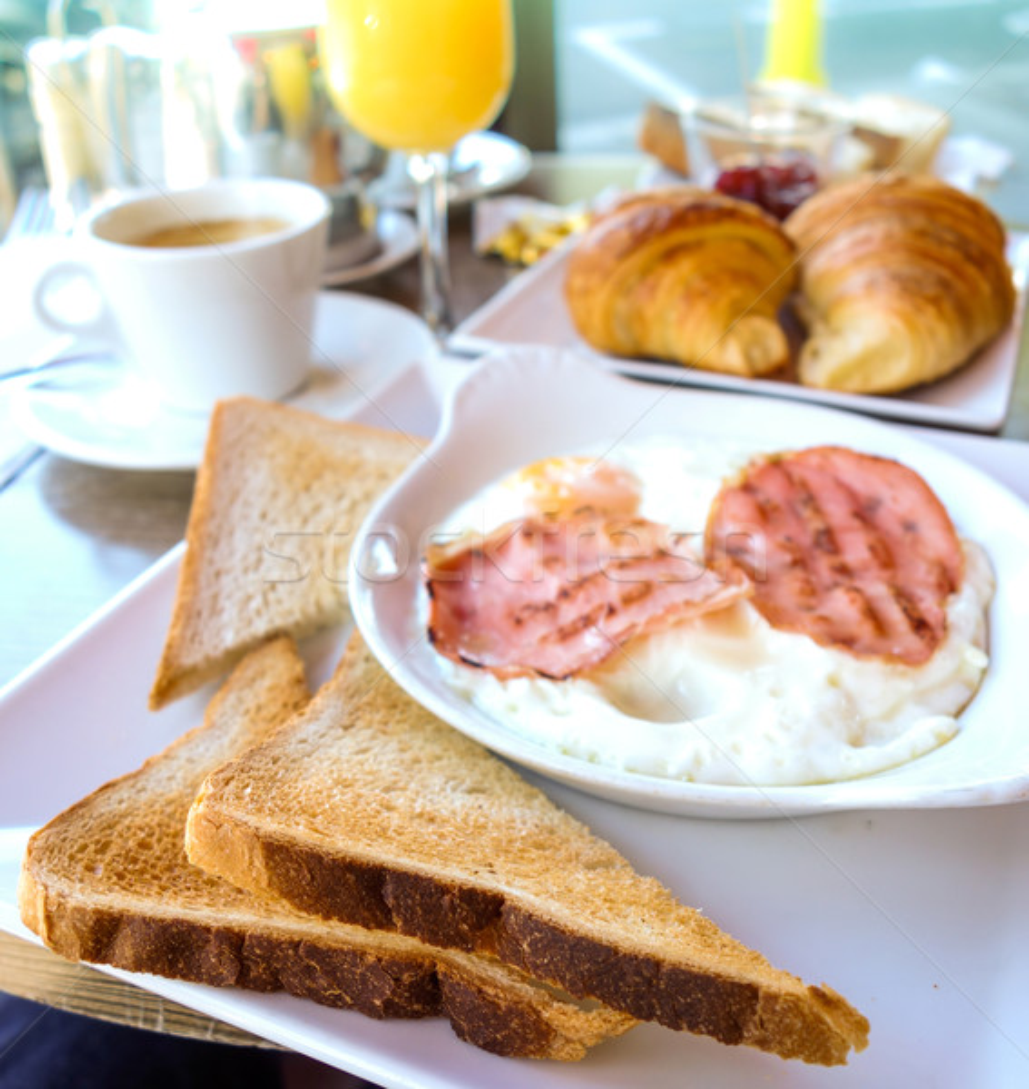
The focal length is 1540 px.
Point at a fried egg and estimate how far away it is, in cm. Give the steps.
Location: (725, 656)
Edge pixels: (452, 530), (953, 732)
Size in pixels = √((953 − 452)² + (732 − 530)²) = 540 px
Actual size ≈ 13.1 cm
Distance = focal length × actual size / size in pixels = 1540 × 13.1 / 540 = 37.4 cm
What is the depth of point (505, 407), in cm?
47.8
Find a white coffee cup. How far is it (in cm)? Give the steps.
Location: (200, 287)
Edge pixels: (33, 302), (320, 276)
Size in pixels = √((320 − 33)² + (302 − 276)²) = 288 px
Actual size ≈ 9.8 cm
Distance = focal length × actual size / size in pixels = 1540 × 9.8 / 288 = 52.4 cm
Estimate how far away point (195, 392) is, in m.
0.531
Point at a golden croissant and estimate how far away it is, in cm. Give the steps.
Location: (685, 282)
Edge pixels: (568, 265), (786, 294)
Size in pixels = √((786 − 568)² + (294 − 265)²) = 220 px
Actual size ≈ 7.8 cm
Distance = focal length × actual size / size in pixels = 1540 × 7.8 / 220 = 54.6 cm
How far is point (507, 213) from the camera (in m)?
0.689
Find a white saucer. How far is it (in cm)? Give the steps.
Location: (176, 438)
Edge pixels: (28, 434), (431, 336)
Size in pixels = √((431 − 28)² + (434 − 336)²) = 415 px
Actual size ≈ 14.6 cm
Distance = focal length × actual size / size in pixels = 1540 × 14.6 / 415 = 54.2 cm
